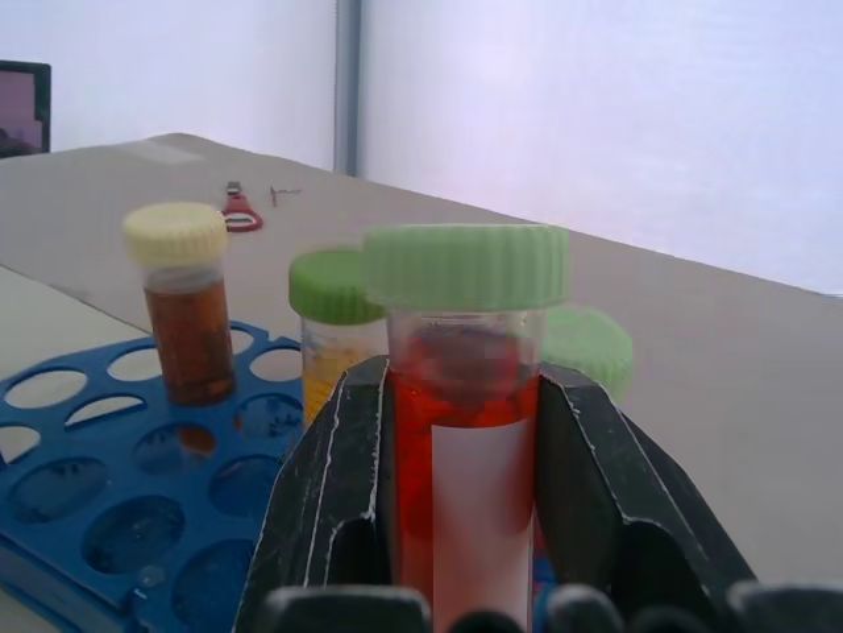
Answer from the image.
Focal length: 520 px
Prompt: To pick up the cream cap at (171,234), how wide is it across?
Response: 3 cm

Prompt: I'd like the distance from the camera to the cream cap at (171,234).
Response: 17 cm

